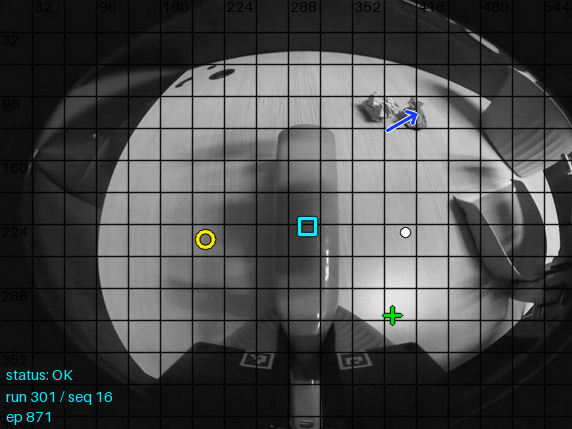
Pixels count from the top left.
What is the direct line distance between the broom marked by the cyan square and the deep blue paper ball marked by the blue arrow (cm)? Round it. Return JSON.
{"answer_cm": 23}
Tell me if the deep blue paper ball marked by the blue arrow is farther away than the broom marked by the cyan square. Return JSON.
{"answer": true}
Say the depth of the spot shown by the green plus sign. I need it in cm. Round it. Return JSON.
{"answer_cm": 14}
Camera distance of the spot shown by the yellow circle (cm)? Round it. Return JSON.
{"answer_cm": 17}
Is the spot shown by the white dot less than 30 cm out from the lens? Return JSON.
{"answer": true}
